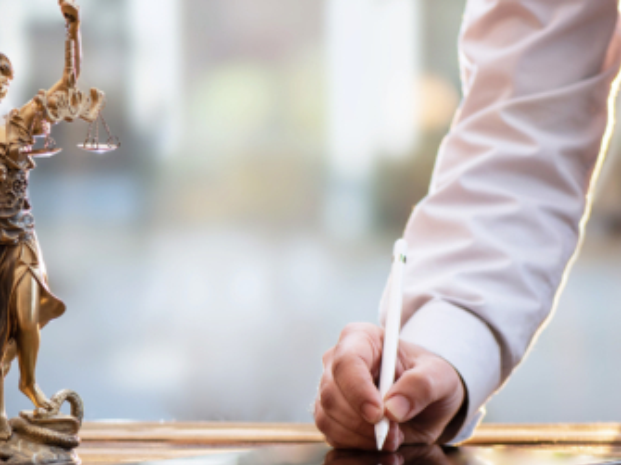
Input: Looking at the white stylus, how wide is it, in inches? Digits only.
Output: 0.3
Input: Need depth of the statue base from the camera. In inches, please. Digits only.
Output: 31.1
